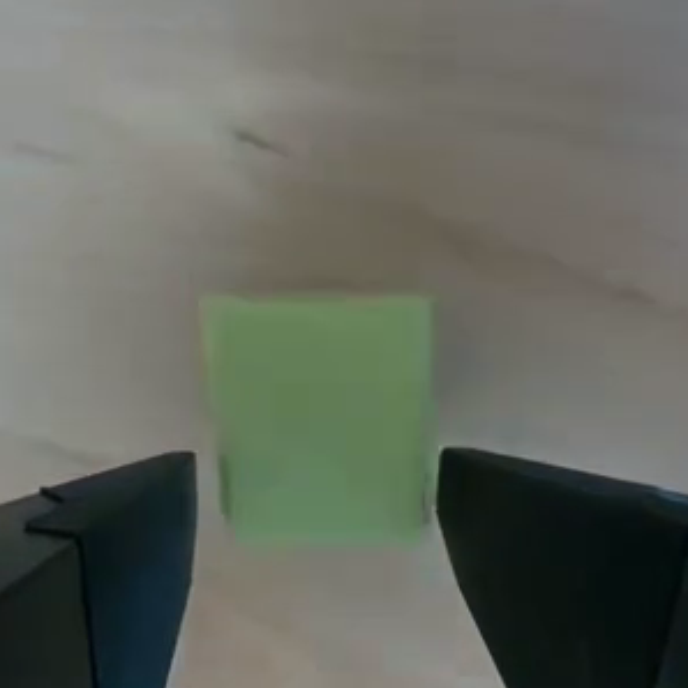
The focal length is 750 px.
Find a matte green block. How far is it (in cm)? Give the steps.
Position in the image: (315, 361)
Endpoints: (319, 298), (319, 541)
Apparent span = 541 - 298 = 243 px
Real span: about 3.6 cm
Distance from the camera = focal length * real span / apparent span = 750 * 3.6 / 243 = 11.1 cm
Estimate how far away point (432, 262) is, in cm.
11.9
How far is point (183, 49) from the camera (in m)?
0.11
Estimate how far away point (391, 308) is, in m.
0.11
